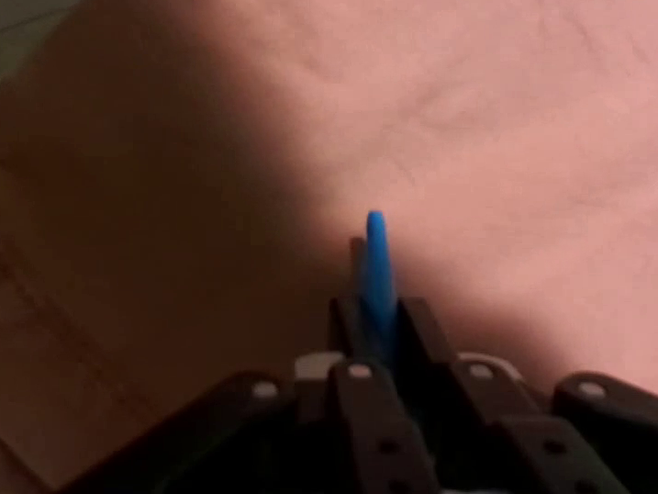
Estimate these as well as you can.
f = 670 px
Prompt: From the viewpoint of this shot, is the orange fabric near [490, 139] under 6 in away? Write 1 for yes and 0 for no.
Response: 0

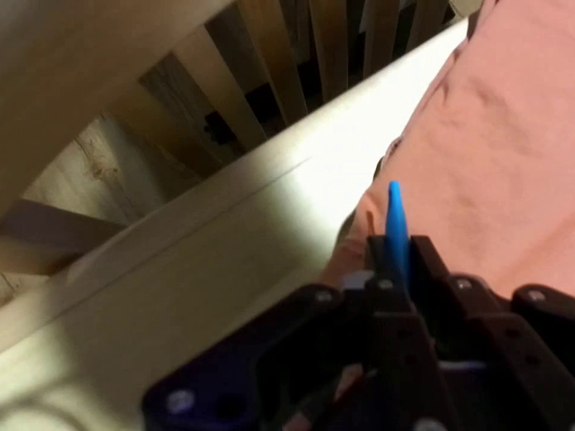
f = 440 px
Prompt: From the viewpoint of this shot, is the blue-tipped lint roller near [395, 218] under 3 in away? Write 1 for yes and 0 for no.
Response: 0

